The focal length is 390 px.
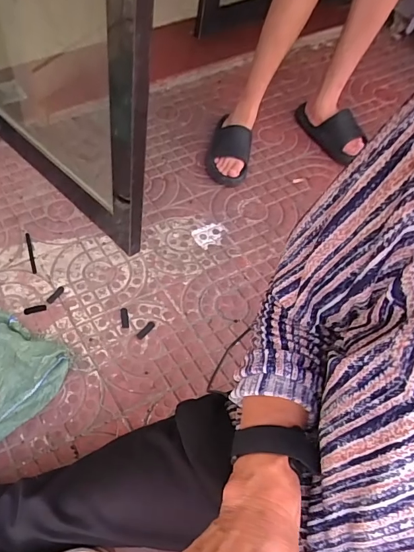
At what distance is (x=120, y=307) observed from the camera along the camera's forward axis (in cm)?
95.4

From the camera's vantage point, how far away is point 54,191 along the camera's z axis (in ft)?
3.821

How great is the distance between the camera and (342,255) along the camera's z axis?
27.3 centimetres

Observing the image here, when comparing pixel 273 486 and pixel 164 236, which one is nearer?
pixel 273 486

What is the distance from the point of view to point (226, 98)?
1.715 meters

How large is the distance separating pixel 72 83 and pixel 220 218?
2.865 ft

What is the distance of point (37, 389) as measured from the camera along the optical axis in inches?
29.39

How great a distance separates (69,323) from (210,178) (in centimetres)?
67.1

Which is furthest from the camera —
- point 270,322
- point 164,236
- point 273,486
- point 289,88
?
point 289,88

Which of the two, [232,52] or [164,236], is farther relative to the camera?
[232,52]

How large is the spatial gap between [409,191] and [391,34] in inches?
87.90

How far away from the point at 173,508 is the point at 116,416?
1.287ft

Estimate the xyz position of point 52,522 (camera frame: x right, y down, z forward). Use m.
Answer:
(-0.197, 0.319, 0.406)

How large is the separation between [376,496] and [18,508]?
0.429 m

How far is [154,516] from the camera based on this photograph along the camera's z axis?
411 mm

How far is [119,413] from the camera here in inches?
30.57

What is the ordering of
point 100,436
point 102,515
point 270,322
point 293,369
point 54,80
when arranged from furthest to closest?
point 54,80 > point 100,436 > point 102,515 > point 270,322 > point 293,369

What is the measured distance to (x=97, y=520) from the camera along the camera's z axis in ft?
1.342

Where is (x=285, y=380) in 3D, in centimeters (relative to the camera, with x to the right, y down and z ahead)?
(5.8, 9.0, 31.8)

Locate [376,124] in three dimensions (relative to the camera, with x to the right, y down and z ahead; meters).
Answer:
(0.548, -0.472, 1.715)

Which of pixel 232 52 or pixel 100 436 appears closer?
pixel 100 436

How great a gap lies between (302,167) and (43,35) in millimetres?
982

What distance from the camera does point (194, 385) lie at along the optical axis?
86.1 cm
